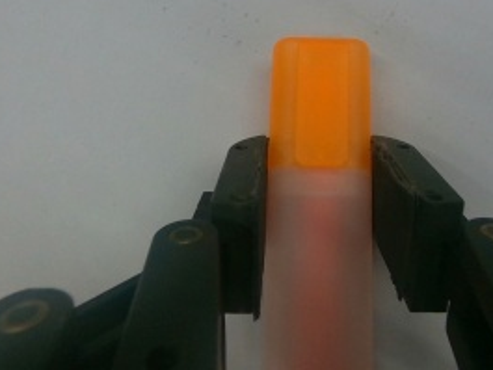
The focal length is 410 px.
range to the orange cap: 0.092 meters
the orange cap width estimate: 0.023 meters
